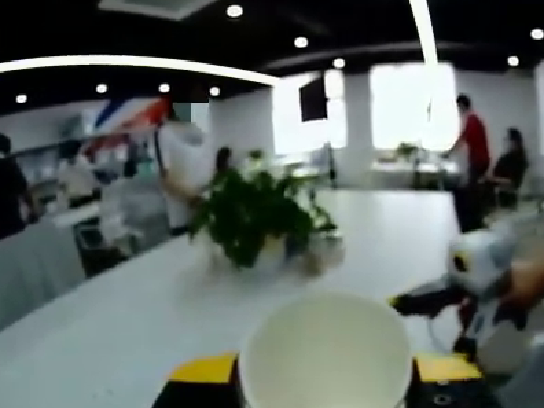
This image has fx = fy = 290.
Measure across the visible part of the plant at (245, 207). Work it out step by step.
Real size: about 31.5 cm
Endpoints: (212, 185), (303, 246)
Apparent size = sqrt((303 - 212)^2 + (246 - 185)^2) = 110 px
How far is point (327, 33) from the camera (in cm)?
384.0
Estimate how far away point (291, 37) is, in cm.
391.8
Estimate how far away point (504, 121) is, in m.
4.01
